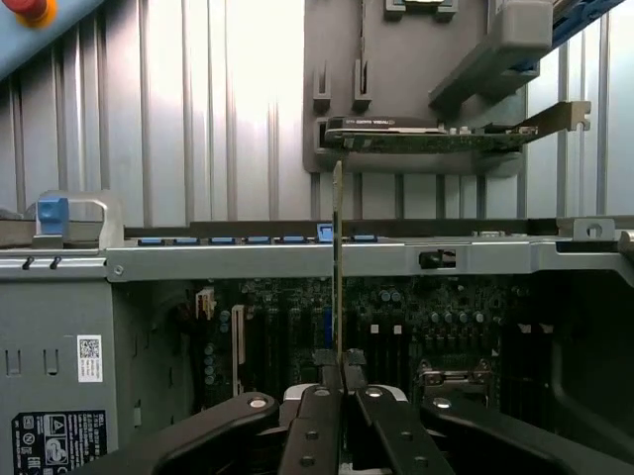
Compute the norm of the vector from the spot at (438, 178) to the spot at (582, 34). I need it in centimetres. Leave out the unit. 19.8
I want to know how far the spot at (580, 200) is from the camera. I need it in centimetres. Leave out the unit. 37.6
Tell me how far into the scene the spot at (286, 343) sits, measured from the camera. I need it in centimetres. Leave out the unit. 35.5
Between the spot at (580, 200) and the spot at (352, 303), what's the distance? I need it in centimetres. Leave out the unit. 24.5
